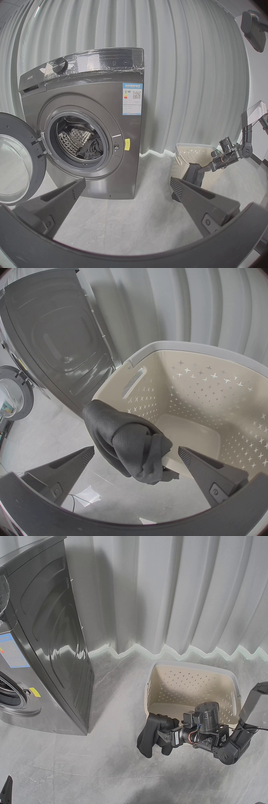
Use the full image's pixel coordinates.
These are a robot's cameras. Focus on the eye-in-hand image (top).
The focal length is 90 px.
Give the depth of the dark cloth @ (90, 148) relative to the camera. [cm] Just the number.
50.0

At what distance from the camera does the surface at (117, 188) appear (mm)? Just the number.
488

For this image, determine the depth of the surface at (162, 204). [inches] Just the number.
21.2

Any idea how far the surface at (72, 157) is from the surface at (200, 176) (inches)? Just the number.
31.0

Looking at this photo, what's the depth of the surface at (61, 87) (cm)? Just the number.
24.6

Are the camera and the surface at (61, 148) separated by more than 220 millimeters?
yes

